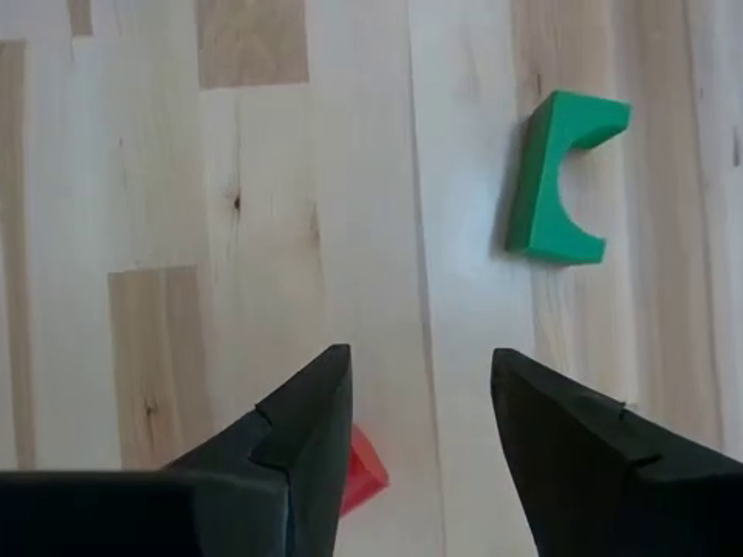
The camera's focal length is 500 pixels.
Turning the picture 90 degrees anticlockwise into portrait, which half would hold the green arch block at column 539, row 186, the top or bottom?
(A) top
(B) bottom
(A)
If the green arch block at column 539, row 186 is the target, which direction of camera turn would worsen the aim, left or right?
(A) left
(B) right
(A)
